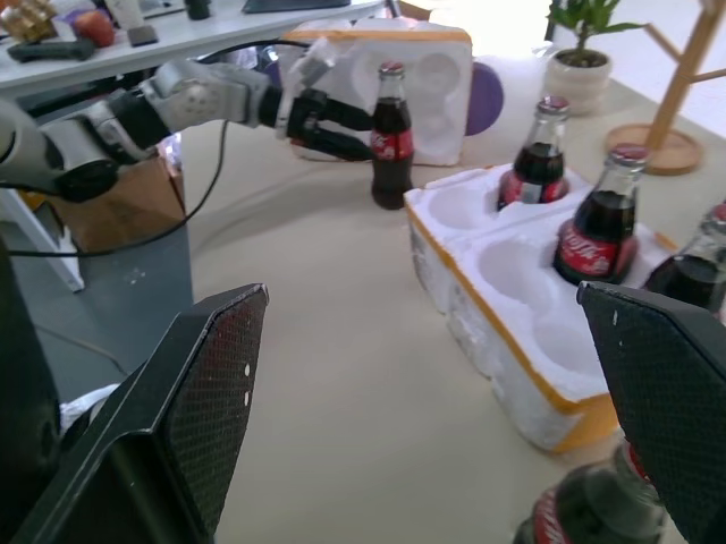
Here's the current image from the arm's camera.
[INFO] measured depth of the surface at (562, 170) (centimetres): 43
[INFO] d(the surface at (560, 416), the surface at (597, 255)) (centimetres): 14
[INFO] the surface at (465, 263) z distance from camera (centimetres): 38
